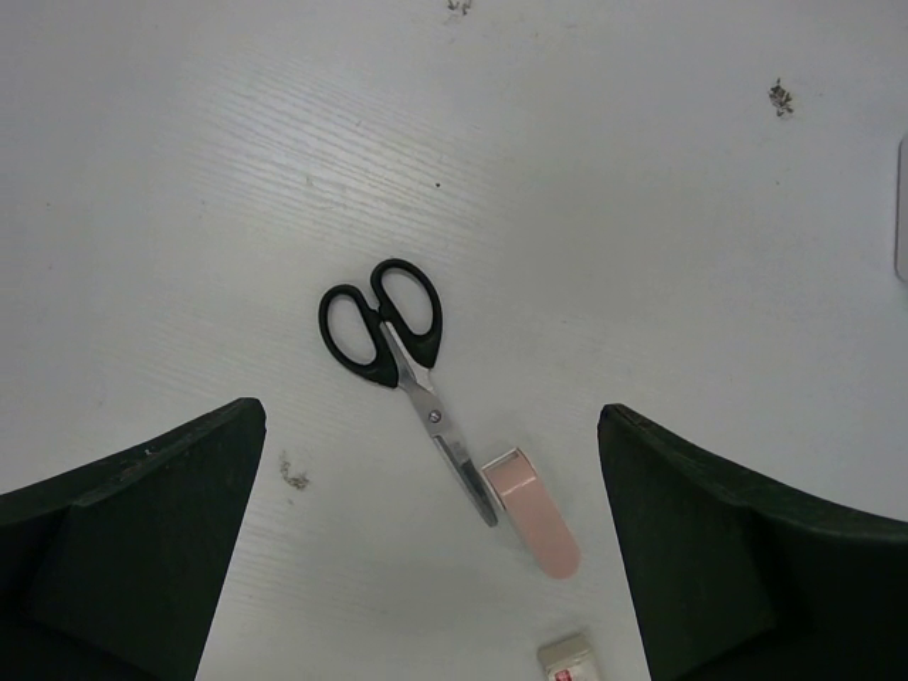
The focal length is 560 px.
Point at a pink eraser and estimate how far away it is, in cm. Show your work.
Position in the image: (512, 475)
Opposite edges: (515, 528), (554, 505)
Size in the image = √((554 − 515)² + (528 − 505)²) = 45 px
Actual size ≈ 2.3 cm
Distance from the camera = focal length × actual size / size in the image = 560 × 2.3 / 45 = 28.6 cm
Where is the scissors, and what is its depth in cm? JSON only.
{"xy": [405, 353], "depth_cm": 29.9}
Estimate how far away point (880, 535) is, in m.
0.062
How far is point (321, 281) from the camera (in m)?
0.294
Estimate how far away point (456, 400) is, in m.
0.306
